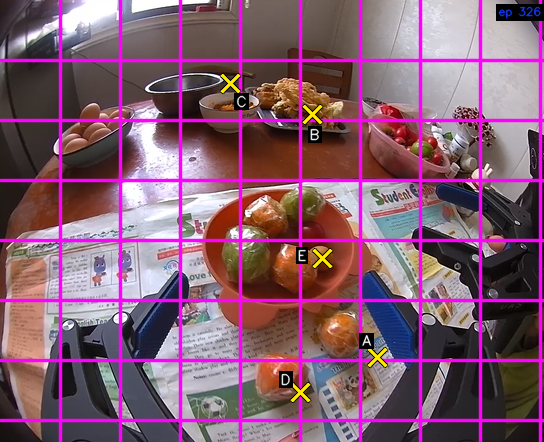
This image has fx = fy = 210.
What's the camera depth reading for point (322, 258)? ~20.4cm
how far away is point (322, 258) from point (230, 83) ~113.8cm
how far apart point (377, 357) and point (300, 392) ~9.6cm
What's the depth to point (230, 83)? ~98.2cm
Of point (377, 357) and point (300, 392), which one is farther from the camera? Point (377, 357)
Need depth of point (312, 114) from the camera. ~42.9cm
